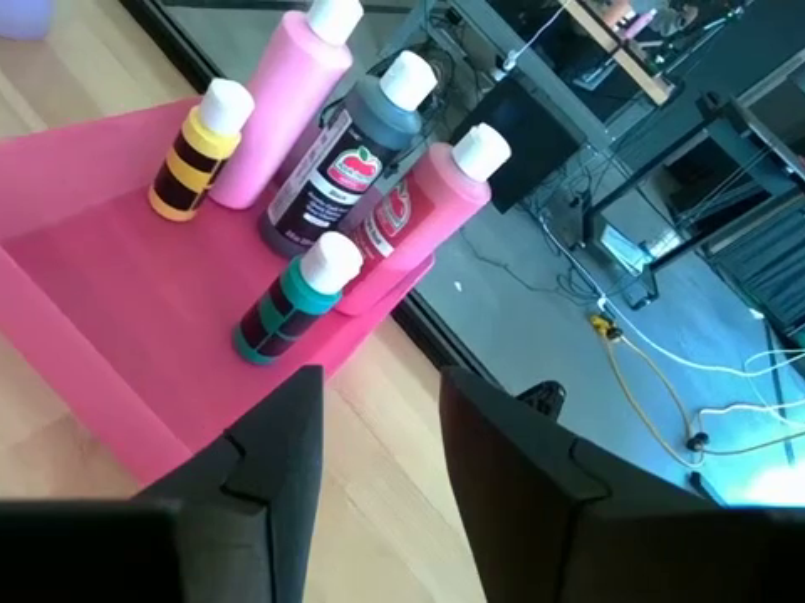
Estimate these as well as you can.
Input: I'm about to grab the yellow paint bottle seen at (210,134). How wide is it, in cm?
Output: approximately 3.2 cm
